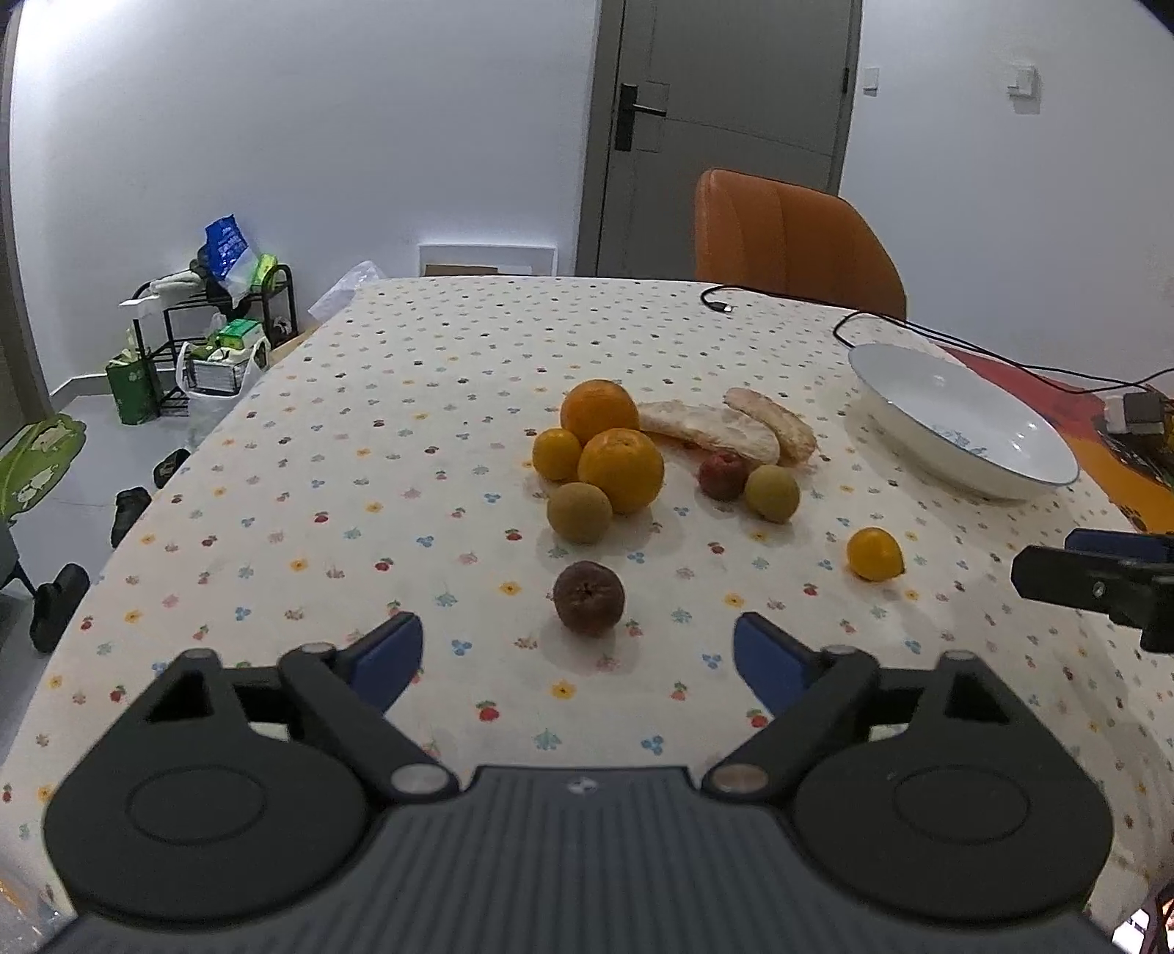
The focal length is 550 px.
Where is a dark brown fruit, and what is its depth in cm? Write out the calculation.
Location: (589, 596)
Edge pixels: (562, 572), (615, 625)
Size in the image = √((615 − 562)² + (625 − 572)²) = 75 px
Real size ≈ 2.7 cm
Distance = focal length × real size / size in the image = 550 × 2.7 / 75 = 19.8 cm
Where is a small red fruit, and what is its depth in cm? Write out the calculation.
Location: (721, 475)
Edge pixels: (699, 466), (745, 485)
Size in the image = √((745 − 699)² + (485 − 466)²) = 50 px
Real size ≈ 2.5 cm
Distance = focal length × real size / size in the image = 550 × 2.5 / 50 = 27.5 cm
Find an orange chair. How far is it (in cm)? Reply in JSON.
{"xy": [797, 246], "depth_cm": 79.9}
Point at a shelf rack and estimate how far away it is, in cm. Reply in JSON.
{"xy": [146, 354], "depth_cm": 153.8}
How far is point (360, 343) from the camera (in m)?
0.41
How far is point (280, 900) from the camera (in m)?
0.04
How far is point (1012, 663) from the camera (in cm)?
18.9
